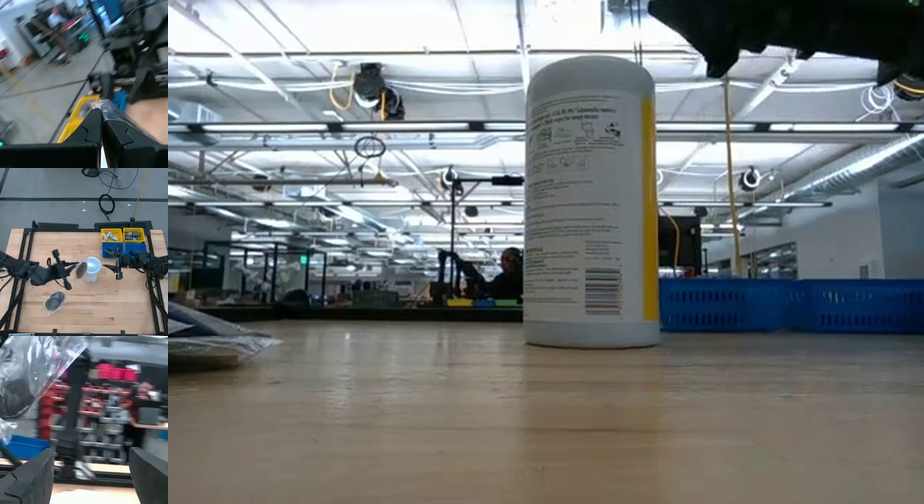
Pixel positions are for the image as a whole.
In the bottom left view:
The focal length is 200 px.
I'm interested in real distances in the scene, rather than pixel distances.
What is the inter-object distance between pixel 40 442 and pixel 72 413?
1.796m

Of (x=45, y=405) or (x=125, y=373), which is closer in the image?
(x=125, y=373)

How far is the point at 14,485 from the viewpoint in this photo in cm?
6.3

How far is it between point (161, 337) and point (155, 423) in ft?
9.575

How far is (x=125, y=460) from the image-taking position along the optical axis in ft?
8.022

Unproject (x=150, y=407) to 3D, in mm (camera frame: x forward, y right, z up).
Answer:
(2216, 718, 134)

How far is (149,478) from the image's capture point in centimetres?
8.4

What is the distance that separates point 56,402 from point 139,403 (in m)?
0.948

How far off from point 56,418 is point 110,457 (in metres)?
0.768

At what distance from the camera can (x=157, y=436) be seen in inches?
171.77

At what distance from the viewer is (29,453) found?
224.2cm

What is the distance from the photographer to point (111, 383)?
2250 millimetres

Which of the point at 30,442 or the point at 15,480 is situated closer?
the point at 15,480

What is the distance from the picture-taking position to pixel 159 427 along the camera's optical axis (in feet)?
7.157

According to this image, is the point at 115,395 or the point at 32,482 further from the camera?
the point at 115,395

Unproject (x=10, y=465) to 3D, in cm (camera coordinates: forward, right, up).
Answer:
(69.7, -26.2, -16.4)

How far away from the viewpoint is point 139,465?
0.093 m
